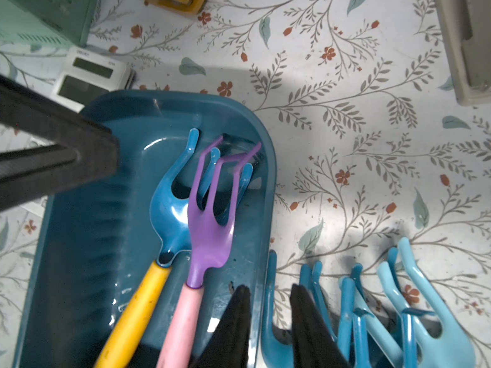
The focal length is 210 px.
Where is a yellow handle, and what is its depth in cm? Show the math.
Location: (120, 347)
Edge pixels: (123, 312), (147, 325)
Size in the image = √((147 − 123)² + (325 − 312)²) = 27 px
Physical size ≈ 2.2 cm
Depth = focal length × physical size ÷ size in the image = 210 × 2.2 ÷ 27 = 17.1 cm
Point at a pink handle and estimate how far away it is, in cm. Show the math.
Location: (178, 349)
Edge pixels: (170, 325), (195, 331)
Size in the image = √((195 − 170)² + (331 − 325)²) = 26 px
Physical size ≈ 2.0 cm
Depth = focal length × physical size ÷ size in the image = 210 × 2.0 ÷ 26 = 16.2 cm
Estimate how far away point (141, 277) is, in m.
0.203
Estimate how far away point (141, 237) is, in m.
0.207
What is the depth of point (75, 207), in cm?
16.7
